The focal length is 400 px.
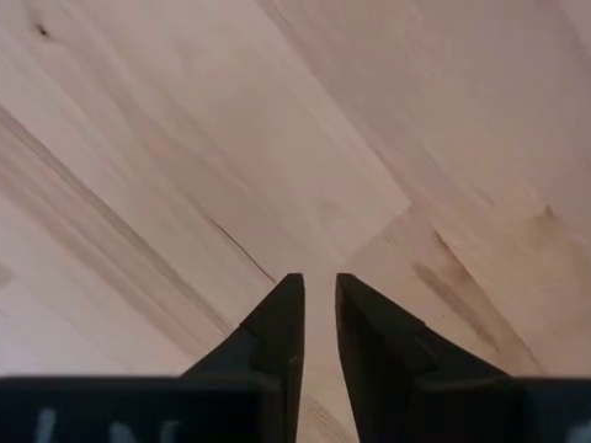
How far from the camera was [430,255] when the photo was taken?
17.1 centimetres

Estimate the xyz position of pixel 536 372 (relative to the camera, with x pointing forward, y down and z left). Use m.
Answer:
(0.193, 0.072, -0.115)

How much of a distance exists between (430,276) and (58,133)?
157 mm

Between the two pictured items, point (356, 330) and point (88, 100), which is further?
point (88, 100)

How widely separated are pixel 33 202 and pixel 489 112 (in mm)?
179

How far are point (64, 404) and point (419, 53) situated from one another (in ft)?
0.515

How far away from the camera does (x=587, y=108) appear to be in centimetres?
16.6

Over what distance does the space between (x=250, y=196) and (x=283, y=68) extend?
49 mm

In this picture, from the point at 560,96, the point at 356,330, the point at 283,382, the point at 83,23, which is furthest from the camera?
the point at 560,96

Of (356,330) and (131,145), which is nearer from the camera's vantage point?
(356,330)

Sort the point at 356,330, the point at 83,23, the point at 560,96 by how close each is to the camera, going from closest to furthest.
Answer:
the point at 356,330
the point at 83,23
the point at 560,96

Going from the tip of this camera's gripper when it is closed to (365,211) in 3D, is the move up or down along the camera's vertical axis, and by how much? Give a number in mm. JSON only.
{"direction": "up", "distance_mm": 22}

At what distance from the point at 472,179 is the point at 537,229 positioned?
0.040 meters

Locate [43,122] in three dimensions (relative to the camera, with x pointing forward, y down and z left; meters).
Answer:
(0.140, -0.036, 0.090)

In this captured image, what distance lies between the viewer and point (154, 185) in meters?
0.149

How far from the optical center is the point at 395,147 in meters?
0.159

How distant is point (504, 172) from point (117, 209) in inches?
6.13

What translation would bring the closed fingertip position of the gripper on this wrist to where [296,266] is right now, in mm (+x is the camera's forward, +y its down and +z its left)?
(54, 0, 8)

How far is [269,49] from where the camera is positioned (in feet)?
0.474

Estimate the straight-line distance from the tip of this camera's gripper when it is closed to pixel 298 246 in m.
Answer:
0.053

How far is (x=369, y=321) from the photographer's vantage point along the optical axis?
76mm

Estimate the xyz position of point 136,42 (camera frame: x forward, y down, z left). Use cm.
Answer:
(13.8, -6.3, 5.6)

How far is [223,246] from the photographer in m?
0.158

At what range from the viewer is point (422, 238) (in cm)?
16.9

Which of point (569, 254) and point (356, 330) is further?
point (569, 254)

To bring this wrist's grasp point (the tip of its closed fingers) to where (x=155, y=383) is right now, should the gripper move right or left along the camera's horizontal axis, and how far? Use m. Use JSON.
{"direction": "left", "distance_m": 0.020}

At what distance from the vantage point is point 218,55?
0.468 feet
